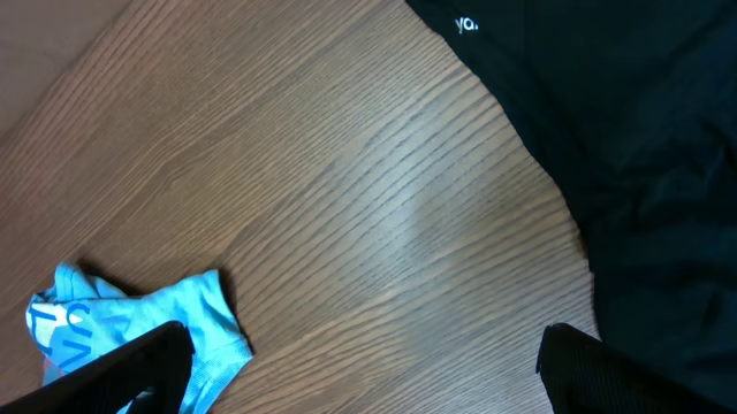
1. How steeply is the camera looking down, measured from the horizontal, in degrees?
76°
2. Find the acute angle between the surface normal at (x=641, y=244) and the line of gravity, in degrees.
5°
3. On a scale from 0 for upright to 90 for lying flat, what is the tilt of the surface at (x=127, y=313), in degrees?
79°
